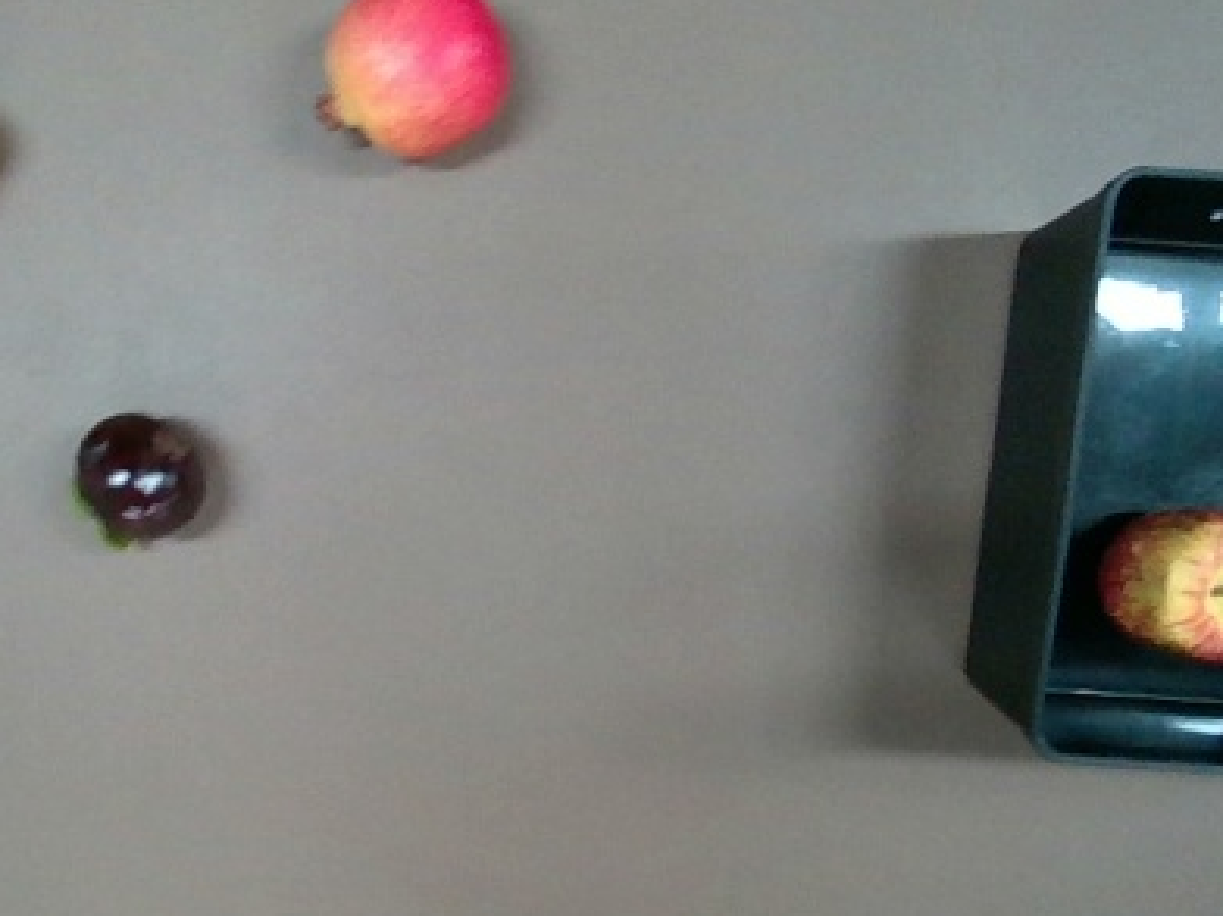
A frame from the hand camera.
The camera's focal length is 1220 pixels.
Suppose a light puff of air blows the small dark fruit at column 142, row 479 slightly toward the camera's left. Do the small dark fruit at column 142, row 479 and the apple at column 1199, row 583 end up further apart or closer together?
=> further apart
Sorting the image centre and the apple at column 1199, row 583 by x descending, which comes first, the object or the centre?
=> the object
